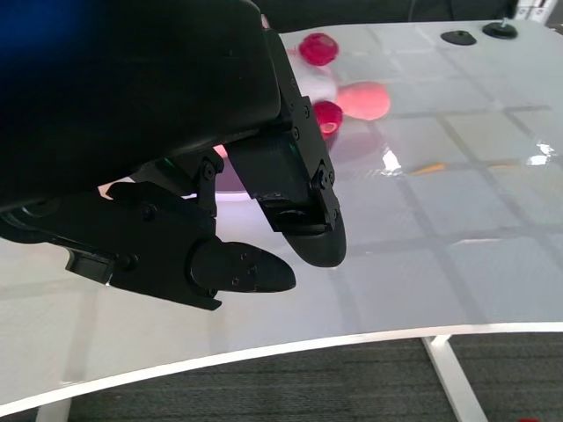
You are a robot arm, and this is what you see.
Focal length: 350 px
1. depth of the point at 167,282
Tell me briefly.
Maybe 95 mm.
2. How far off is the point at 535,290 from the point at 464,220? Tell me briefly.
Roughly 76 mm in a straight line.
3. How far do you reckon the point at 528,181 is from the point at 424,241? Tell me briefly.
roughly 149 mm
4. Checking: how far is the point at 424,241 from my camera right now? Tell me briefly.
286 mm or so.
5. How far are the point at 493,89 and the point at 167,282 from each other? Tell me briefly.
Estimated: 530 mm.
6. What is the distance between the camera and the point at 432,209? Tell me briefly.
About 312 mm from the camera.
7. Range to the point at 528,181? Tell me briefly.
It's 343 mm away.
